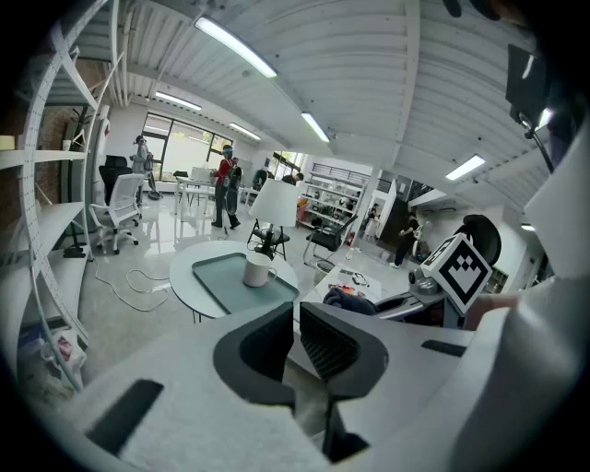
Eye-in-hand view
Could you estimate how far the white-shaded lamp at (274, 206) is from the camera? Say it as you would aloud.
fifty-three centimetres
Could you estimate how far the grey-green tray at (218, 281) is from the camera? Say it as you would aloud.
forty centimetres
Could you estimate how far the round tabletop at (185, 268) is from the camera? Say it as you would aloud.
forty centimetres
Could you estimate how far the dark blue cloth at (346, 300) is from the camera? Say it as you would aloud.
eighteen centimetres
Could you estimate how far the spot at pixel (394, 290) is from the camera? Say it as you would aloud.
two hundred eight centimetres
